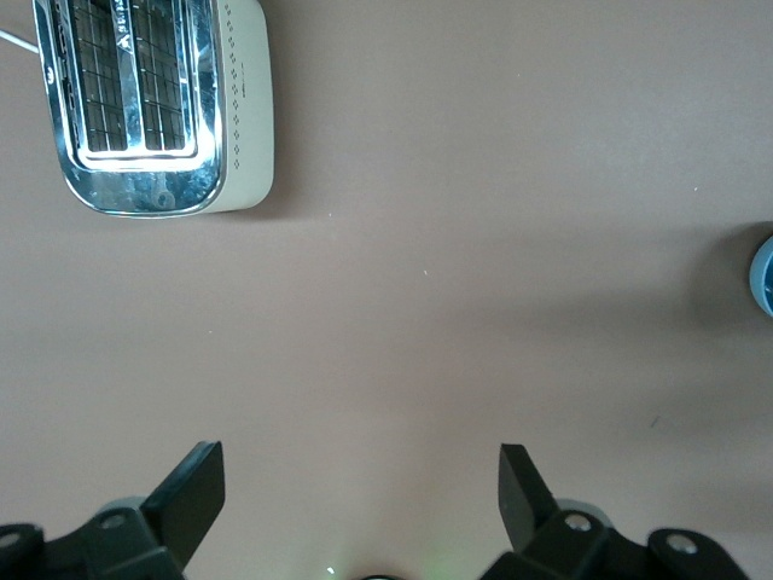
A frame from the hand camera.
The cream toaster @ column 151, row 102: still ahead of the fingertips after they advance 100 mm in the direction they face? yes
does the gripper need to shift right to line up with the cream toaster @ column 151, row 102 no
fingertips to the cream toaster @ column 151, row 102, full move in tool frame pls 205 mm left, 213 mm up, 273 mm forward
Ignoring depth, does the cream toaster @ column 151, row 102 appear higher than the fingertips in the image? yes
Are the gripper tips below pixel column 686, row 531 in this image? no
